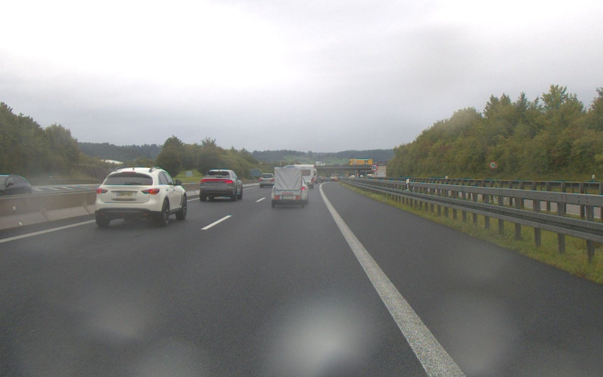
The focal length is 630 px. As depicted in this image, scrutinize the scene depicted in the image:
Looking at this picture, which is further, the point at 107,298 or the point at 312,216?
the point at 312,216

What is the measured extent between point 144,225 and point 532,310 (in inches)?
482

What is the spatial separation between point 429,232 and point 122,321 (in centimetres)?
1131

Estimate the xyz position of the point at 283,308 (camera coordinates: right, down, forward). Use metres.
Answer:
(-0.21, 1.31, 7.28)

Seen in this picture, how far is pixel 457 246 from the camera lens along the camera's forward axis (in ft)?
45.1

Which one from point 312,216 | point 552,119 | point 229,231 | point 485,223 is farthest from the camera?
point 552,119

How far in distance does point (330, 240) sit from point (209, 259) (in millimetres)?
4062

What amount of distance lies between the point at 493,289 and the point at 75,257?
7231mm

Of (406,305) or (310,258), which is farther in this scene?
(310,258)

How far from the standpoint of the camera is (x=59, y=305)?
24.3 feet

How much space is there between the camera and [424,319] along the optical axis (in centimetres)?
668

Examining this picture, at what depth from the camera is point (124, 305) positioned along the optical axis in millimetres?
7421

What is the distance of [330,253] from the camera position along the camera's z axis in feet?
40.6

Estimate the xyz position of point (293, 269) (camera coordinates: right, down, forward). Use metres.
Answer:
(-0.13, 1.25, 10.22)

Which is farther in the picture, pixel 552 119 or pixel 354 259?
pixel 552 119

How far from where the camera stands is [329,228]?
59.2ft

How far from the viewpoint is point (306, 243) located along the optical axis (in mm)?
13931

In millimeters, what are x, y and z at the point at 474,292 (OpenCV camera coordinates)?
(2255, 1286, 8219)

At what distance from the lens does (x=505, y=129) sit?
258 ft

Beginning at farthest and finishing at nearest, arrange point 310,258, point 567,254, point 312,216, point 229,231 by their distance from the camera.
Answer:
point 312,216 → point 229,231 → point 567,254 → point 310,258

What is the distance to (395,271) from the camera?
10.1 metres

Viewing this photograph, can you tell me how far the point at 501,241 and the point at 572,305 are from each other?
7.20m

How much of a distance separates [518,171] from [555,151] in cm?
1090
